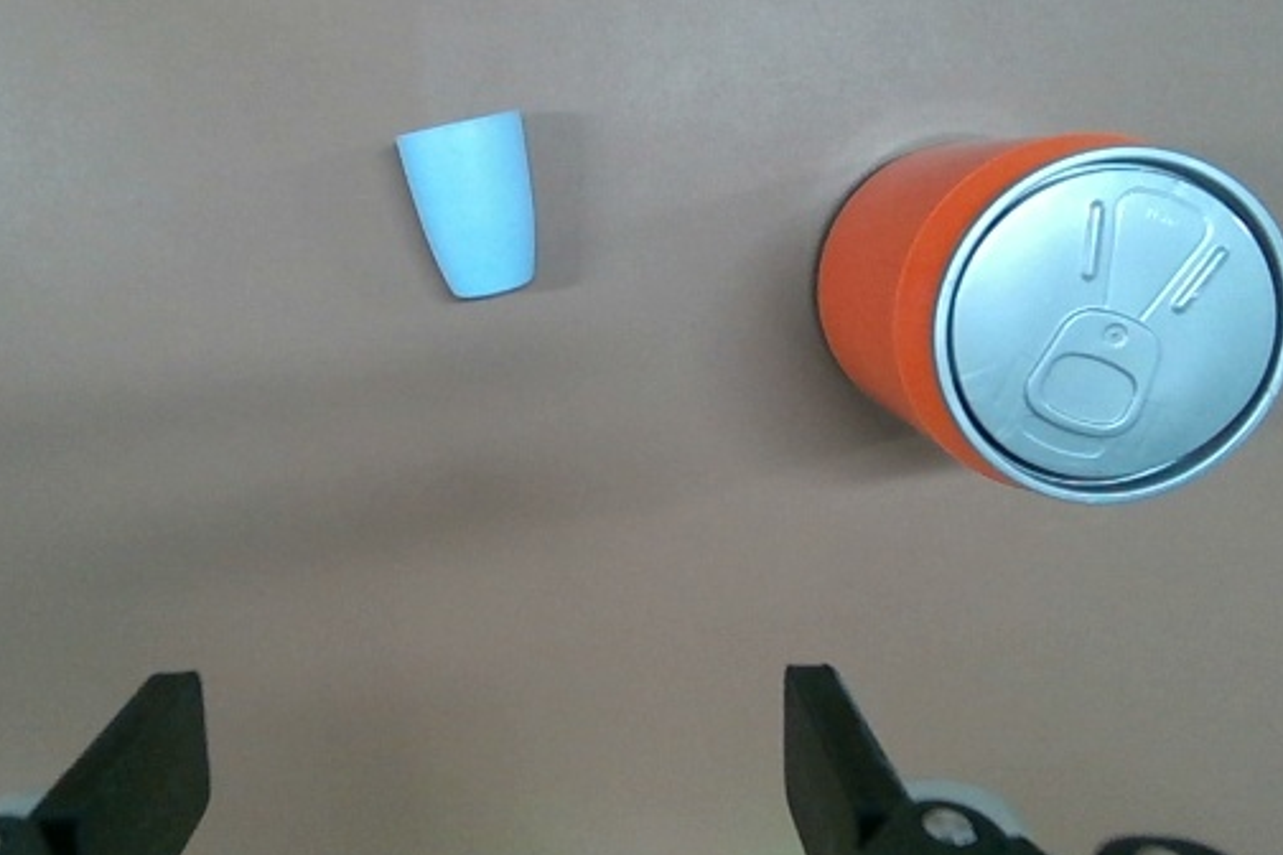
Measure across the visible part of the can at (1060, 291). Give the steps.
Actual span ≈ 16.6 cm
Opposite edges: (1005, 482), (1106, 135)
Apparent span = sqrt((1106 - 1005)^2 + (482 - 135)^2) = 361 px
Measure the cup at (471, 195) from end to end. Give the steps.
Actual span ≈ 10.9 cm
Opposite edges: (457, 124), (491, 293)
Apparent span = sqrt((491 - 457)^2 + (293 - 124)^2) = 172 px
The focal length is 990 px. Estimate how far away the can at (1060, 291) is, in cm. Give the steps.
Depth = focal length * actual span / apparent span = 990 * 16.6 / 361 = 45.5 cm
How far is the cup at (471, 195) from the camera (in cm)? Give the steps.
Depth = focal length * actual span / apparent span = 990 * 10.9 / 172 = 62.7 cm
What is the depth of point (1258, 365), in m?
0.450
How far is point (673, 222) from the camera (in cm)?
65.5
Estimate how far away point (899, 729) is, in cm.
70.3
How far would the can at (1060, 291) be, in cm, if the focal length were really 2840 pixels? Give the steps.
Depth = focal length * actual span / apparent span = 2840 * 16.6 / 361 = 130.6 cm
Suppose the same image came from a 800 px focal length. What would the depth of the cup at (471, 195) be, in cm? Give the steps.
Depth = focal length * actual span / apparent span = 800 * 10.9 / 172 = 50.7 cm
